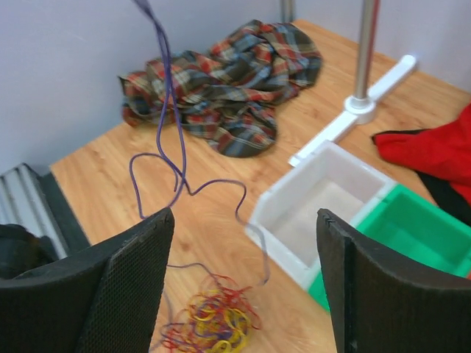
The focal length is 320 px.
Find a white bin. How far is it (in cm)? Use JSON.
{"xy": [333, 183], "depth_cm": 52.0}
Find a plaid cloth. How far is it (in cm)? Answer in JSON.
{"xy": [260, 65], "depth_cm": 62.5}
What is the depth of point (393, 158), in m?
0.517
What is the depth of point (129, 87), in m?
0.599
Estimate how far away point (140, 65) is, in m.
0.681
